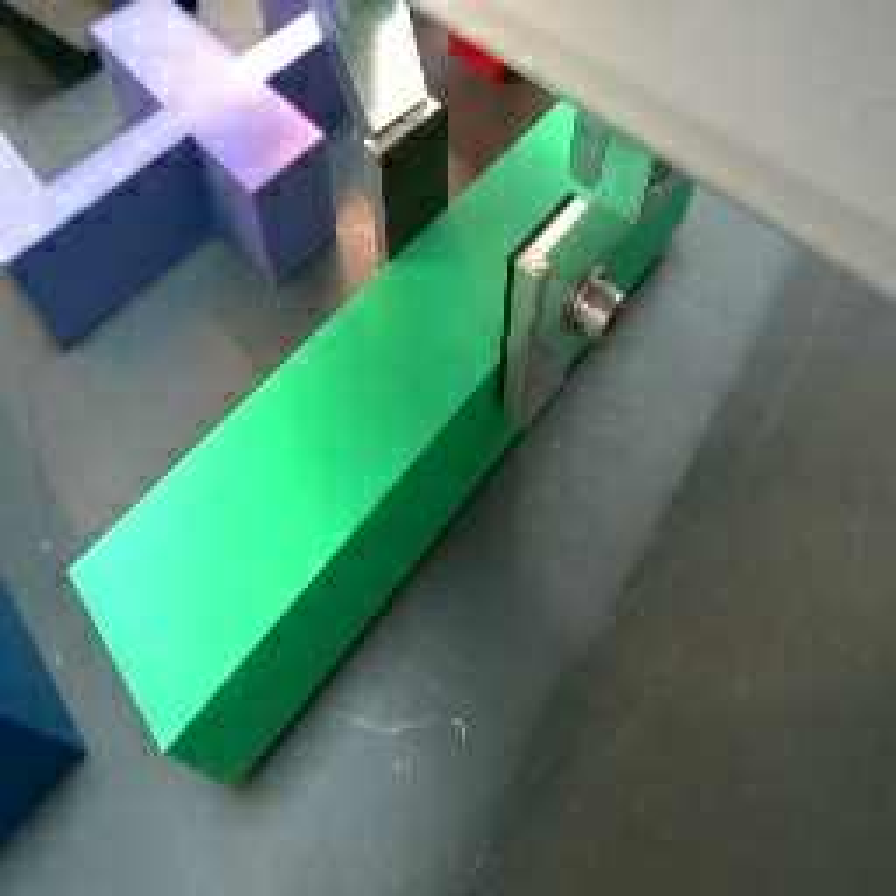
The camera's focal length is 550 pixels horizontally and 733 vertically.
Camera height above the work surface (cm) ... 14.2
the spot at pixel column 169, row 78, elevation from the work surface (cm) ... 3.0
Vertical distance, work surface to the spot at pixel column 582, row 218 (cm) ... 6.0
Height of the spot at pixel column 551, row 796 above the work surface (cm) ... 1.6
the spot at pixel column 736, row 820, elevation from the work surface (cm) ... 4.3
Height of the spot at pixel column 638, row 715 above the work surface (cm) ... 2.4
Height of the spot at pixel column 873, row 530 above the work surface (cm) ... 4.6
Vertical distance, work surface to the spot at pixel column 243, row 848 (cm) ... 0.0
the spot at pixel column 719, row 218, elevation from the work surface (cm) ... 0.0
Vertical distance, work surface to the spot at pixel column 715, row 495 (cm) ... 1.8
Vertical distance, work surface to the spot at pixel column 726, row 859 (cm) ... 4.3
